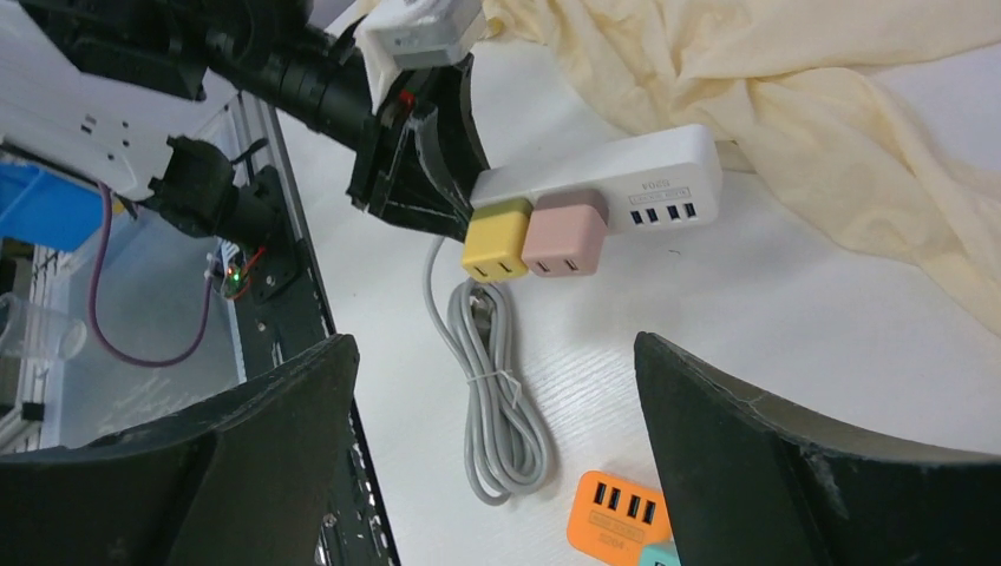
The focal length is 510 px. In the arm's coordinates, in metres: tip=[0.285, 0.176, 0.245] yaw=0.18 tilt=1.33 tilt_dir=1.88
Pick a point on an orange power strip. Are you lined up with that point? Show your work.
Orange power strip: pixel (620, 521)
Where the gripper would land, going straight down: (651, 434)
Error right in the picture ≈ -0.018 m
Error up in the picture ≈ -0.054 m
Picture right, in the arm's axes = (cos(yaw), sin(yaw)) = (cos(0.18), sin(0.18)) = (0.984, 0.179)
Picture up, in the arm's axes = (-sin(yaw), cos(yaw)) = (-0.179, 0.984)
Move = error right × picture right + error up × picture up = -0.018 × (0.984, 0.179) + (-0.054) × (-0.179, 0.984) = (-0.008, -0.056) m
Goal = tip + move = (0.285, 0.176) + (-0.008, -0.056) = (0.277, 0.120) m
Length of the move = √((-0.008)² + (-0.056)²) = 0.057 m
Lined up (within 0.02 m)? 0.057 ≥ 0.02, so no
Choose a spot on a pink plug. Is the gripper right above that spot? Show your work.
Pink plug: pixel (568, 224)
Where the gripper would land, going straight down: (651, 434)
Error right in the picture ≈ -0.009 m
Error up in the picture ≈ 0.099 m
Picture right, in the arm's axes = (cos(yaw), sin(yaw)) = (cos(0.18), sin(0.18)) = (0.984, 0.179)
Picture up, in the arm's axes = (-sin(yaw), cos(yaw)) = (-0.179, 0.984)
Move = error right × picture right + error up × picture up = -0.009 × (0.984, 0.179) + 0.099 × (-0.179, 0.984) = (-0.027, 0.096) m
Goal = tip + move = (0.285, 0.176) + (-0.027, 0.096) = (0.258, 0.272) m
Length of the move = √((-0.027)² + 0.096²) = 0.100 m
Lined up (within 0.02 m)? 0.100 ≥ 0.02, so no
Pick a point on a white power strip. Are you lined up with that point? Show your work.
White power strip: pixel (655, 173)
Where the gripper would land, going straight down: (651, 434)
Error right in the picture ≈ 0.040 m
Error up in the picture ≈ 0.118 m
Picture right, in the arm's axes = (cos(yaw), sin(yaw)) = (cos(0.18), sin(0.18)) = (0.984, 0.179)
Picture up, in the arm's axes = (-sin(yaw), cos(yaw)) = (-0.179, 0.984)
Move = error right × picture right + error up × picture up = 0.040 × (0.984, 0.179) + 0.118 × (-0.179, 0.984) = (0.018, 0.123) m
Goal = tip + move = (0.285, 0.176) + (0.018, 0.123) = (0.303, 0.299) m
Length of the move = √(0.018² + 0.123²) = 0.124 m
Lined up (within 0.02 m)? 0.124 ≥ 0.02, so no
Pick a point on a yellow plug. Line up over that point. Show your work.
Yellow plug: pixel (498, 224)
Where the gripper would land, going straight down: (651, 434)
Error right in the picture ≈ -0.056 m
Error up in the picture ≈ 0.114 m
Picture right, in the arm's axes = (cos(yaw), sin(yaw)) = (cos(0.18), sin(0.18)) = (0.984, 0.179)
Picture up, in the arm's axes = (-sin(yaw), cos(yaw)) = (-0.179, 0.984)
Move = error right × picture right + error up × picture up = -0.056 × (0.984, 0.179) + 0.114 × (-0.179, 0.984) = (-0.076, 0.102) m
Goal = tip + move = (0.285, 0.176) + (-0.076, 0.102) = (0.209, 0.278) m
Length of the move = √((-0.076)² + 0.102²) = 0.127 m
Lined up before the move (within 0.02 m)? 0.127 ≥ 0.02, so no
